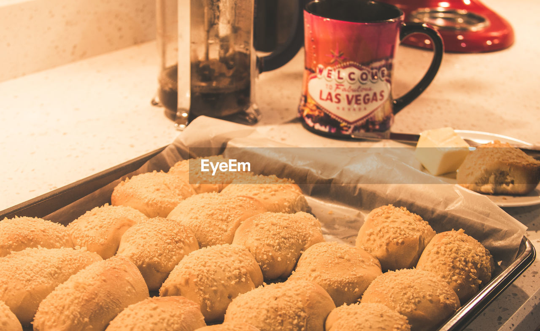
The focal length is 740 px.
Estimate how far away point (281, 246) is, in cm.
54.4
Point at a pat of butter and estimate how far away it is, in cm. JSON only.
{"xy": [441, 150], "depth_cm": 62.7}
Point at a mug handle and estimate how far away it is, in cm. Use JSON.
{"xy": [431, 68], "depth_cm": 70.0}
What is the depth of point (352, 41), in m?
0.654
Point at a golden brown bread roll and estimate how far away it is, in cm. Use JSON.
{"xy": [92, 297], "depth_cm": 47.9}
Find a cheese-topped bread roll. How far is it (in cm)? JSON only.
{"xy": [213, 277], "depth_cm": 50.7}
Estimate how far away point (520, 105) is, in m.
0.816
